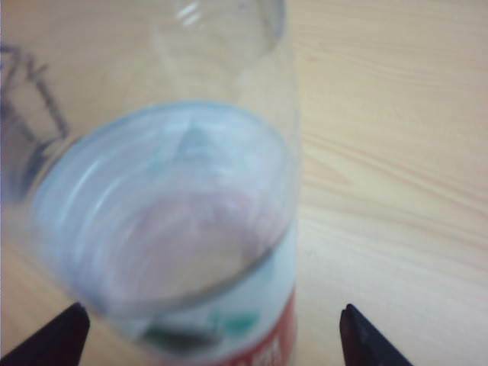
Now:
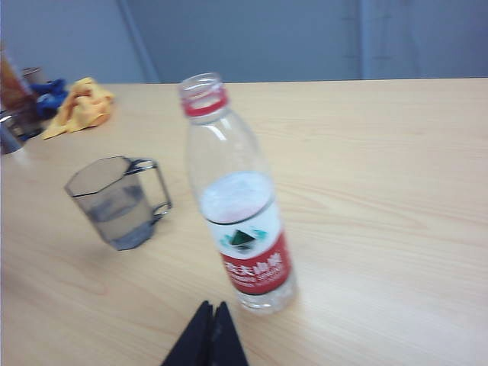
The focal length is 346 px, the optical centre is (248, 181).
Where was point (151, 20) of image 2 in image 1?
out of view
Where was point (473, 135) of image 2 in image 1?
out of view
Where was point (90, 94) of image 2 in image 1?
out of view
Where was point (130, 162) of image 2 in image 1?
out of view
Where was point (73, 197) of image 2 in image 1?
out of view
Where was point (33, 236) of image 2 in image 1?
out of view
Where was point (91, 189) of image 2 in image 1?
out of view
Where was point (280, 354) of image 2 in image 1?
out of view
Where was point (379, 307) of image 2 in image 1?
out of view
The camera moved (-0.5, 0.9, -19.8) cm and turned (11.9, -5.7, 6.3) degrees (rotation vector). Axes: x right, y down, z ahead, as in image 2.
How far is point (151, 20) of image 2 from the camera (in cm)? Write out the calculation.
In image 1: out of view, so can't triangulate
Depth by eye ~ 229.4 cm
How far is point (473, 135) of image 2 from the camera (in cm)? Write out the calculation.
In image 1: out of view, so can't triangulate
Depth by eye ~ 47.2 cm
